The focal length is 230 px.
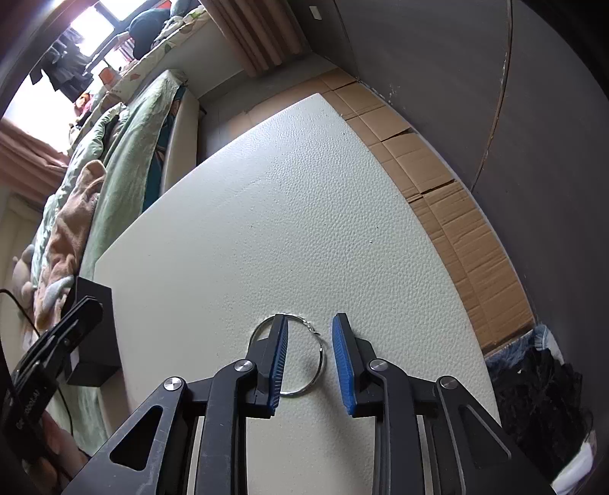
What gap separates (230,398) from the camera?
2.40 inches

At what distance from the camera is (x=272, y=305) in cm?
14.7

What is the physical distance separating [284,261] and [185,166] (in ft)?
2.759

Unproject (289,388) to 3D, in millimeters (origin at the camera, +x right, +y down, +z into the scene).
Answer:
(-11, 76, 126)

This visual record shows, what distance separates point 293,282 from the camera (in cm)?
14.6

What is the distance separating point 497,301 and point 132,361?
2.302ft

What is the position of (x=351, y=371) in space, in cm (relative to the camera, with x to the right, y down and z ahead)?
(1.5, 3.9, 7.5)

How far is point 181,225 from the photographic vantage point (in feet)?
0.691

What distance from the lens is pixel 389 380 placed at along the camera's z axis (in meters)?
0.069

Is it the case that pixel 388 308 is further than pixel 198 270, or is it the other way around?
pixel 198 270

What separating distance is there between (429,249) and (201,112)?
162.0 centimetres

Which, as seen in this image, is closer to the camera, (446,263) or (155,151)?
(446,263)

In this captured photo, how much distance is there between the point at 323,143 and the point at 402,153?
60.8cm

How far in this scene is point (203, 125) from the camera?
3.879 feet

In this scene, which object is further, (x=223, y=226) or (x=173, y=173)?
(x=173, y=173)

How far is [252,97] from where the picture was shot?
109.5 cm

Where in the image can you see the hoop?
(318,358)

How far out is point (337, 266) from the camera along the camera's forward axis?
13.8 cm
